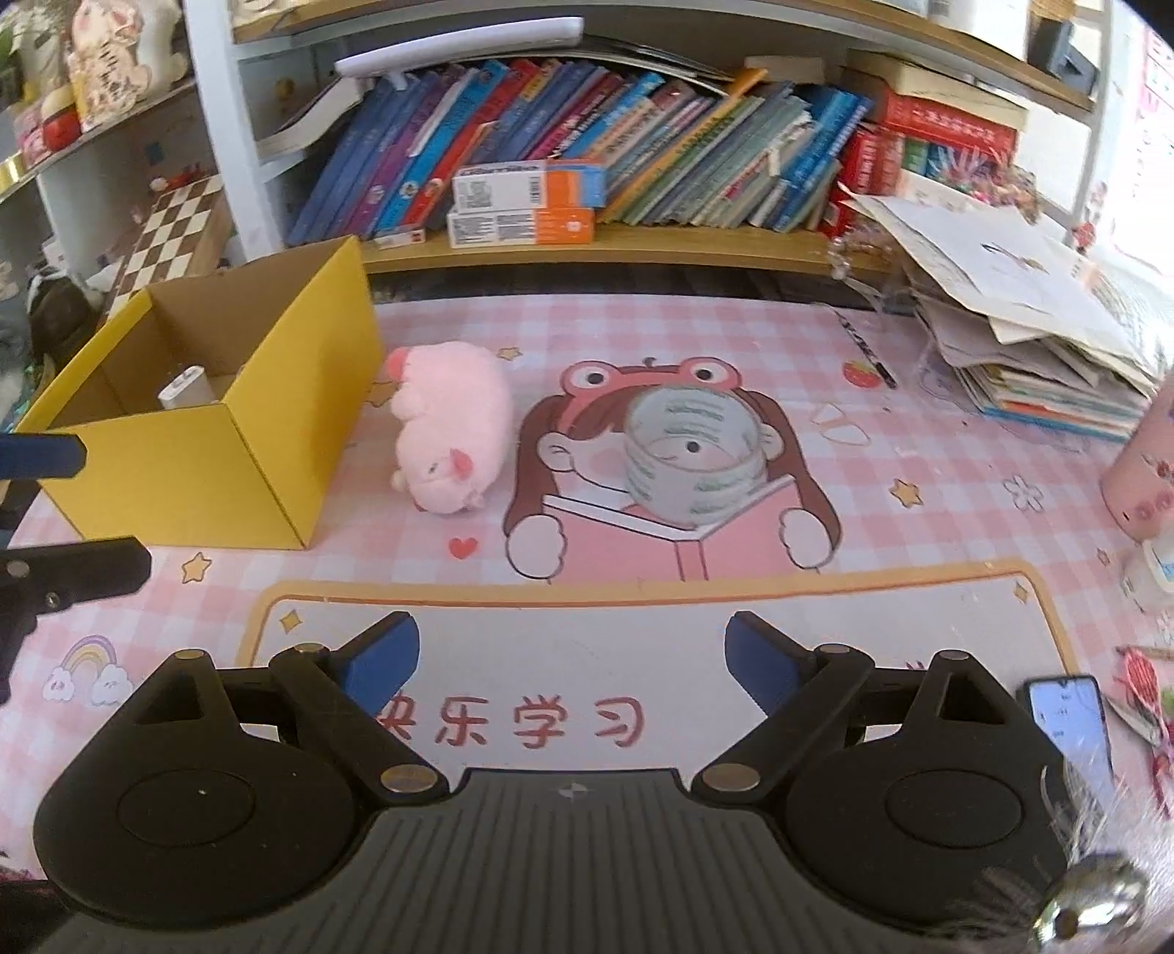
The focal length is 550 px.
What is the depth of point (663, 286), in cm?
60.9
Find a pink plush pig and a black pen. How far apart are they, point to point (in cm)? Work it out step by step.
Pink plush pig: at (456, 434), depth ~ 29.6 cm
Black pen: at (866, 349), depth ~ 43.7 cm
Gap in the image plane ~ 34.8 cm
Depth gap = 43.7 - 29.6 = 14.1 cm
Distance = sqrt(gap in the image plane**2 + depth gap**2) = sqrt(34.8**2 + 14.1**2) = 37.5 cm
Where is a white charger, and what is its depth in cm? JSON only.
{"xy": [184, 387], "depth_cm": 35.7}
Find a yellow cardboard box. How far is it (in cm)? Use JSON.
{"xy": [221, 470], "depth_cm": 25.6}
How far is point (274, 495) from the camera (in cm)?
27.4
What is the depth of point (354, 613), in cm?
28.1
